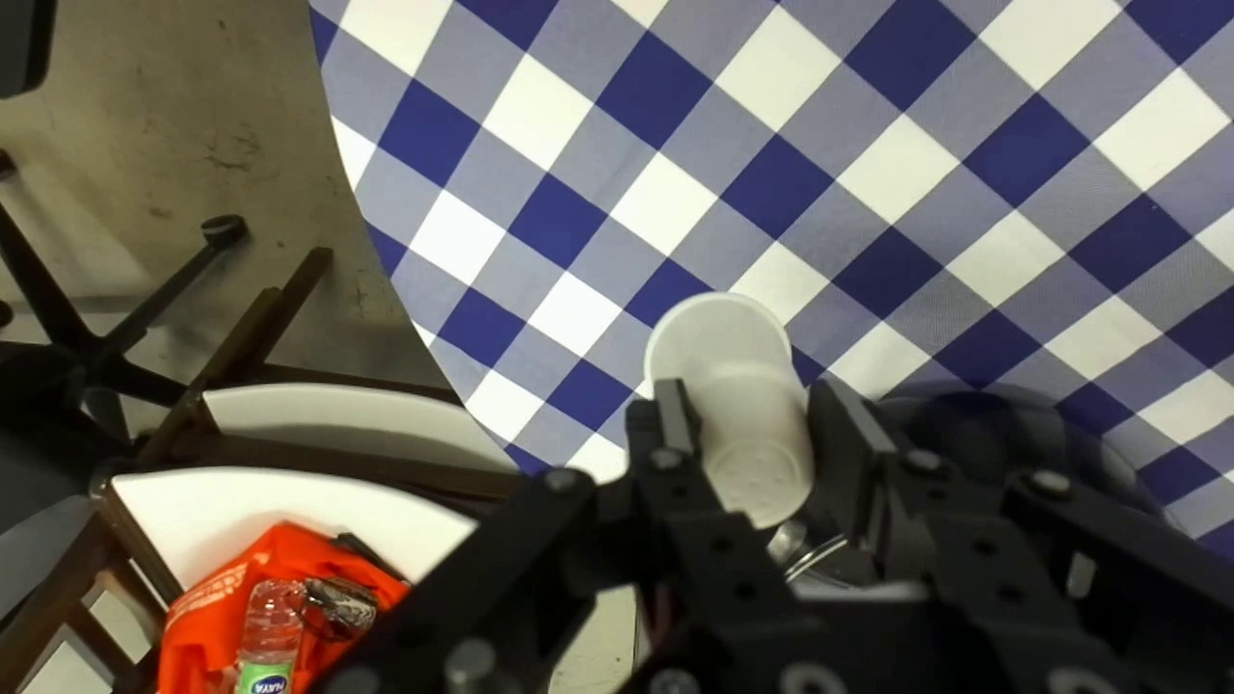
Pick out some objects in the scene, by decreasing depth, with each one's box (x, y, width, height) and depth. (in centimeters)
black office chair: [0, 0, 247, 628]; 104.1 cm
clear plastic bottle: [235, 580, 69, 114]; 89.5 cm
orange plastic bag: [159, 523, 248, 171]; 86.7 cm

